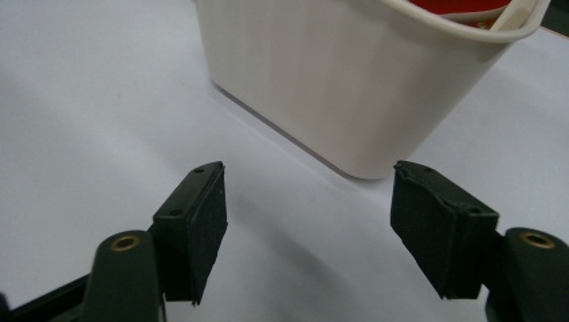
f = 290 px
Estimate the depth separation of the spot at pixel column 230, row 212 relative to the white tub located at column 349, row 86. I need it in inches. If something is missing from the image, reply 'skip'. Looks like 1.0 inches.
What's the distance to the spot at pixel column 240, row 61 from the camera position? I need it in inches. About 5.7 inches from the camera.
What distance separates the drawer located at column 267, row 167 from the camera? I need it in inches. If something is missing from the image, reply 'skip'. skip
